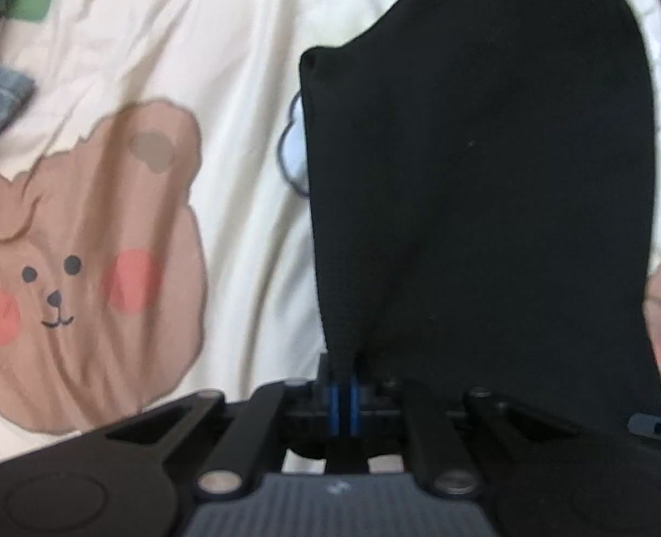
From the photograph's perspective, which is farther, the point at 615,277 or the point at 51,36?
the point at 615,277

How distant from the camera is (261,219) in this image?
235mm

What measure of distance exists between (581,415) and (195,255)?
299mm

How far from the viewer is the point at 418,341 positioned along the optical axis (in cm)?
23.6

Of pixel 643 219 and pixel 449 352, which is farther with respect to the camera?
pixel 643 219

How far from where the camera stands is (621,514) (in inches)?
1.62

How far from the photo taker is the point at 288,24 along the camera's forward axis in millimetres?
243

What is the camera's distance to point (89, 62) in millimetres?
205

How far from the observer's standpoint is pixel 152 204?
21.8 centimetres

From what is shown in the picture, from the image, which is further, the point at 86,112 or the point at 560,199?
the point at 560,199

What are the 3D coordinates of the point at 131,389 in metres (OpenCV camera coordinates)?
(-0.118, 0.072, 0.212)

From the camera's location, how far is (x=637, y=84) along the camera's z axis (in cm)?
29.6

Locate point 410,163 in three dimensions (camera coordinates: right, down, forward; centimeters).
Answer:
(4.6, -6.1, 22.6)

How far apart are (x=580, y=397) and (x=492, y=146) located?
7.99 inches

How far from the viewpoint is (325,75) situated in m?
0.226

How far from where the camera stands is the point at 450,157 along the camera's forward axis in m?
0.245

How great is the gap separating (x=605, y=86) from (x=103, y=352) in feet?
1.507

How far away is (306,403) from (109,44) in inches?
10.03

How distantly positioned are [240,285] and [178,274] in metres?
0.037

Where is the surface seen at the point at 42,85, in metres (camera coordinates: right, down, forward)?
(-0.193, -0.122, 0.197)

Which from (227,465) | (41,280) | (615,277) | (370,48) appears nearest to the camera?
(227,465)

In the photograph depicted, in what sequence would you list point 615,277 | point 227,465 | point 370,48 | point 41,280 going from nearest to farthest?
point 227,465 → point 41,280 → point 370,48 → point 615,277

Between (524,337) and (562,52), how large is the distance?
251 mm
